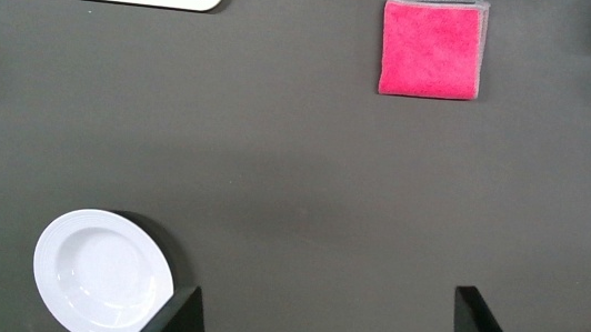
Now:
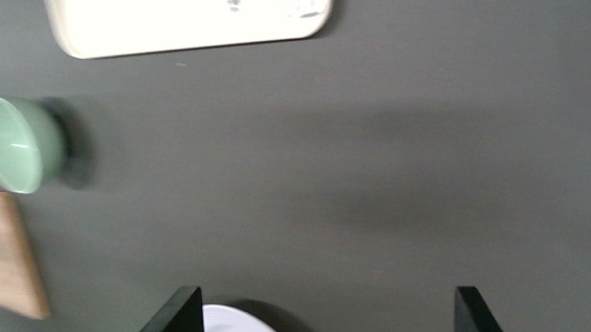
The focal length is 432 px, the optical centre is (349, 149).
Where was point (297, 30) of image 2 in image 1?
[195, 5]
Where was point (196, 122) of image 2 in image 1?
[95, 60]
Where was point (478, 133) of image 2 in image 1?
[306, 90]
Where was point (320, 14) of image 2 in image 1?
out of view
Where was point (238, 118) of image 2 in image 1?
[135, 61]
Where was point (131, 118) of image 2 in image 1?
[26, 48]
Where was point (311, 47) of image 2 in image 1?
[203, 19]
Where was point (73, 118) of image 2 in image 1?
out of view
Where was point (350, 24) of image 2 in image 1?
[235, 9]
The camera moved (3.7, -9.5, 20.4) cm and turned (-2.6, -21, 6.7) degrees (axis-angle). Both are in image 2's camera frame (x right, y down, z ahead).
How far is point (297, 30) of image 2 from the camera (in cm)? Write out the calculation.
Same point in image 1: (195, 5)
Lens distortion: small
With the camera's turn undone = (195, 5) rotated by (2.6, 21, -6.7) degrees = (342, 2)
Disparity in x = 342 - 297 = 45 px
Pixels from centre = 342 - 349 = -7 px
Depth = (focal length × move right - pixels from centre × move ahead) / disparity = (432 × 3.7 - (-7) × 20.4) / 45 = (1598.4 - (-142.8)) / 45 = 1741.2 / 45 = 38.7 cm
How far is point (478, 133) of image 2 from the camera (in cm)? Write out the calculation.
Same point in image 1: (306, 90)
Lens distortion: small
With the camera's turn undone = (306, 90) rotated by (2.6, 21, -6.7) degrees = (459, 64)
Disparity in y = 64 - 133 = -69 px
Pixels from centre = 64 - 149 = -85 px
Depth = (focal length × move down - pixels from centre × move ahead) / disparity = (432 × (-9.5) - (-85) × 20.4) / (-69) = (-4104 - (-1734)) / (-69) = -2370 / (-69) = 34.3 cm
